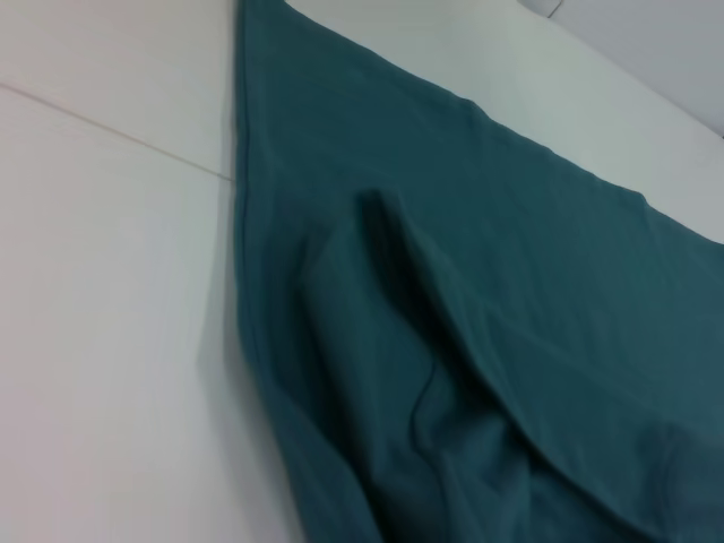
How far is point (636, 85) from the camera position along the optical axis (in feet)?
3.08

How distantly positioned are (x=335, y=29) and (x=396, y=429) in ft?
1.04

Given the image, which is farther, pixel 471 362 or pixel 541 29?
pixel 541 29

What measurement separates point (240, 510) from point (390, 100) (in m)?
0.32

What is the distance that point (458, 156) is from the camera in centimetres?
45.8

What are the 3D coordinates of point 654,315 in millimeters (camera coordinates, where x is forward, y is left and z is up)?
(472, -203, -26)

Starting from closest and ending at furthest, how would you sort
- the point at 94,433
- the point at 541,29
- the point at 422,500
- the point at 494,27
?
the point at 94,433 < the point at 422,500 < the point at 494,27 < the point at 541,29

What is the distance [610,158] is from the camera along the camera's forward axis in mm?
653

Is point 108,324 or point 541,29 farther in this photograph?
point 541,29

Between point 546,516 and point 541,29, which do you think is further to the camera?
point 541,29

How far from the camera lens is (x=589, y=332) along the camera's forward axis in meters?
0.41

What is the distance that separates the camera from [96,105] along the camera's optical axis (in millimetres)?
286

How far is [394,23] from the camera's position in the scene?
0.56 m

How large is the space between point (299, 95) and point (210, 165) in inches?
4.03

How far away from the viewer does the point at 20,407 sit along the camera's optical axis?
0.619 feet

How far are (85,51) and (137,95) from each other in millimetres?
29

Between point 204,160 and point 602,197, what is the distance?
1.235 feet

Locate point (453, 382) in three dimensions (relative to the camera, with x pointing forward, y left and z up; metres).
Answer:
(0.299, -0.043, -0.046)

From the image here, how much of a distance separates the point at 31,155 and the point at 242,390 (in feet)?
0.37

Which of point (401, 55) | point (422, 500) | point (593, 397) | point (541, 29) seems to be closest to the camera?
point (422, 500)

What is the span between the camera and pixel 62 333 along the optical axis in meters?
0.21

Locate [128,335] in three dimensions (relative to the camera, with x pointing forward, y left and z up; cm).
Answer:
(22.3, 7.3, -1.9)

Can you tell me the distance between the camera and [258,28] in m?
0.40
